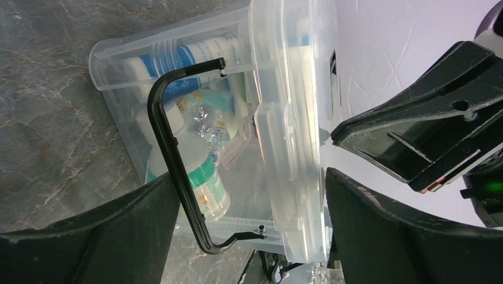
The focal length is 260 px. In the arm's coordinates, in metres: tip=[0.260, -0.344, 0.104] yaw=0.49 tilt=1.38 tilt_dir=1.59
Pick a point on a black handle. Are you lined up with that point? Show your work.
Black handle: at (166, 140)
Spot straight below the gripper: (132, 178)
Error right in the picture ~ -0.046 m (as if seen from straight overhead; perspective puts the point's pixel right of the landing spot)
Error up in the picture ~ 0.014 m
Picture right, in the arm's axes = (cos(yaw), sin(yaw)) = (cos(0.49), sin(0.49)) = (0.882, 0.471)
Picture up, in the arm's axes = (-sin(yaw), cos(yaw)) = (-0.471, 0.882)
Move = error right * picture right + error up * picture up = -0.046 * (0.882, 0.471) + 0.014 * (-0.471, 0.882) = (-0.047, -0.009) m
New position = tip + move = (0.260, -0.344) + (-0.047, -0.009) = (0.213, -0.353) m
Length of the move = sqrt((-0.047)**2 + (-0.009)**2) = 0.048 m
Lined up (within 0.02 m)? 0.048 >= 0.02, so no
